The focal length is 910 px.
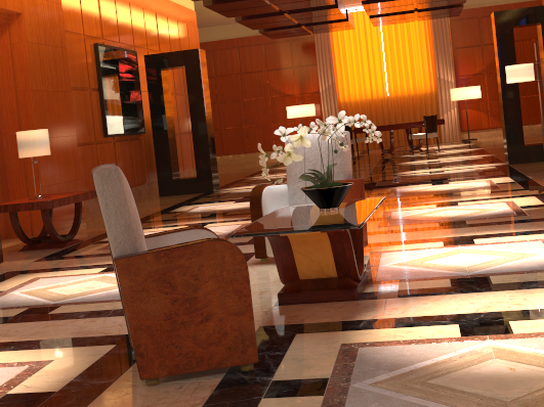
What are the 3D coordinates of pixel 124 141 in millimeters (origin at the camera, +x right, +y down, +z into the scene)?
(-2415, -1015, 14746)

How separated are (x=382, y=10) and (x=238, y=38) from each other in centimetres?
801

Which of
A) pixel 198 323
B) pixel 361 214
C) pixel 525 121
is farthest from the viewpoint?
pixel 525 121

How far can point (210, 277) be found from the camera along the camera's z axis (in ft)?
12.9

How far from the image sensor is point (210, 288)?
3.93m

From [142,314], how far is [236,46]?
23.7m

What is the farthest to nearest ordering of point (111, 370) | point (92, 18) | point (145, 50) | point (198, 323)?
1. point (145, 50)
2. point (92, 18)
3. point (111, 370)
4. point (198, 323)

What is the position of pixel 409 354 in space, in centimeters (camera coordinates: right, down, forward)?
(60, 66, 406)

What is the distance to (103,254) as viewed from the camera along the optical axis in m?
8.67

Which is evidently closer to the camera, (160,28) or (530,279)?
(530,279)

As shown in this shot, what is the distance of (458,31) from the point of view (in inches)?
1022

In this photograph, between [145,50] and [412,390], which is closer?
[412,390]

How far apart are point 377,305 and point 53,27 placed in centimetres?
804

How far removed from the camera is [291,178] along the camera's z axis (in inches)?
288

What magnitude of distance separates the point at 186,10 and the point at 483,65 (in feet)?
32.8

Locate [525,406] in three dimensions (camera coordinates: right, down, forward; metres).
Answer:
(0.88, 0.70, 3.24)

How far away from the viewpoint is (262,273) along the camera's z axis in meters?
6.61

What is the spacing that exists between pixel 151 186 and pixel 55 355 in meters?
11.5

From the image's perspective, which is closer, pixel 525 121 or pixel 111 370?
pixel 111 370

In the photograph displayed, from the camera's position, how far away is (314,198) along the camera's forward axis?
5.64 metres

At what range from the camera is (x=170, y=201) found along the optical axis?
1444 centimetres

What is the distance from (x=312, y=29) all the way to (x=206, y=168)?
7.79 m

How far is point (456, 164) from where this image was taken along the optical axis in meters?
16.4
